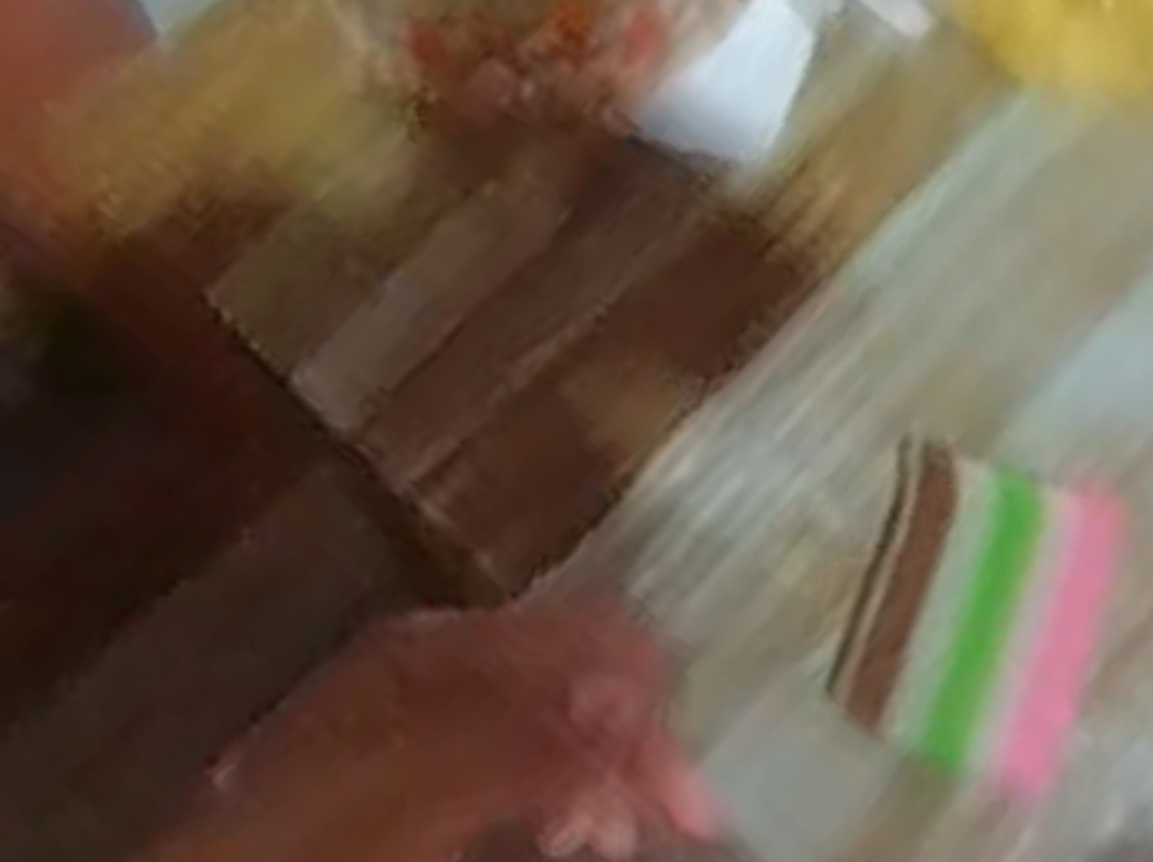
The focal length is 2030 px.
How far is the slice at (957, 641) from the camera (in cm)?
51.6
